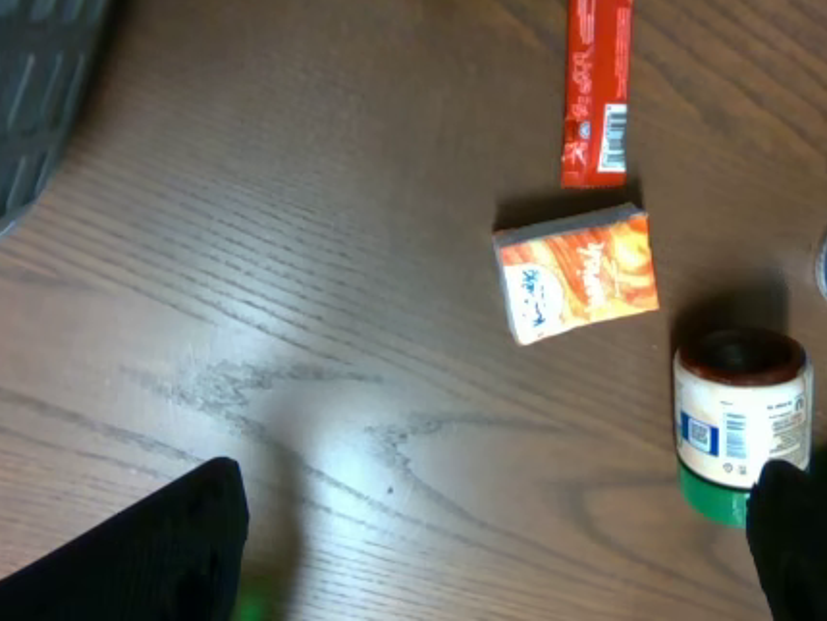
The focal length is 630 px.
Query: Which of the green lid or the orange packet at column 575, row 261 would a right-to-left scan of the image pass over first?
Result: The green lid
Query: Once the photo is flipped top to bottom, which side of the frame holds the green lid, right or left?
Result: Right
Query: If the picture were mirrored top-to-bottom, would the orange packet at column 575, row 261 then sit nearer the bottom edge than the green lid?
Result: Yes
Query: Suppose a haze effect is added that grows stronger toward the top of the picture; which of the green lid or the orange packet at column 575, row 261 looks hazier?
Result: The orange packet
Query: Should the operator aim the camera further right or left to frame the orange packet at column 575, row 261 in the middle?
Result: Right
